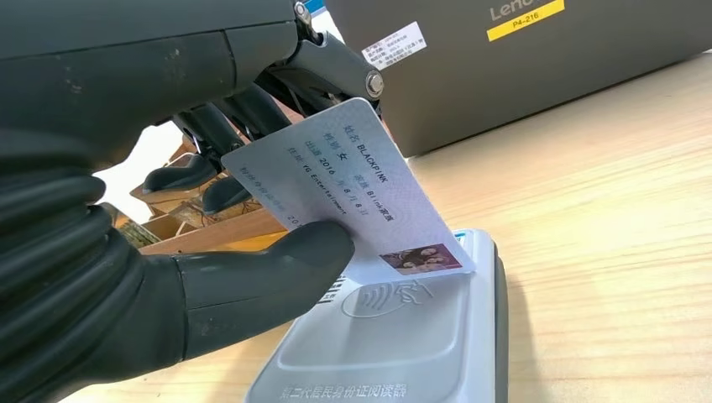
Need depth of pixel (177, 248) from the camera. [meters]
Approx. 0.233 meters.
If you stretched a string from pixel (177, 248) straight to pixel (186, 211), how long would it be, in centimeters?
Approx. 4.0 centimeters.
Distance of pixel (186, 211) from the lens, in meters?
Approx. 0.207 meters.
